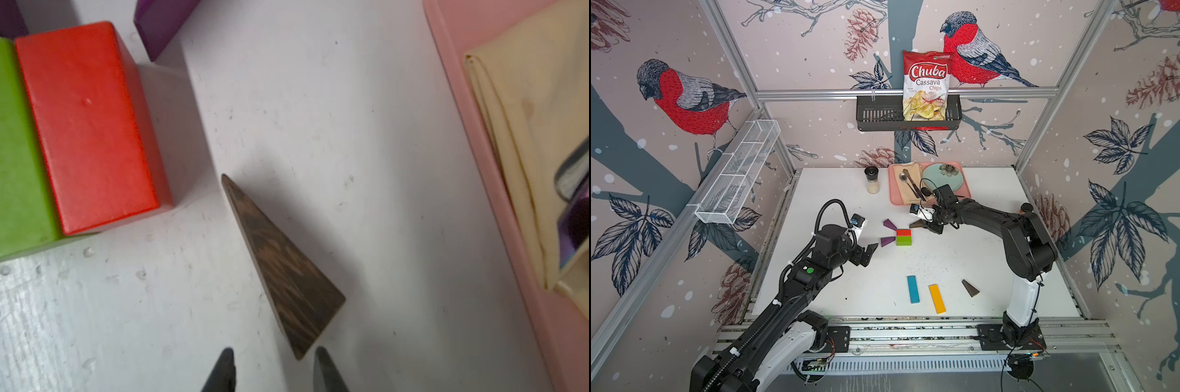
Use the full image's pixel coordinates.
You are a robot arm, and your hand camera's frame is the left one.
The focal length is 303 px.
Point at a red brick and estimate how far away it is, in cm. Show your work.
Location: (87, 120)
Opposite edges: (68, 28), (119, 220)
Size in the image = √((119 − 68)² + (220 − 28)²) = 199 px
Actual size ≈ 5.9 cm
Distance from the camera = focal length × actual size / size in the image = 303 × 5.9 / 199 = 9.0 cm
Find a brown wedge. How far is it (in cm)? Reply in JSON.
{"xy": [285, 269], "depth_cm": 10.3}
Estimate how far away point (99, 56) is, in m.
0.096
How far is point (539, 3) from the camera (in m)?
0.161
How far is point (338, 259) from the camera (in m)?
0.136
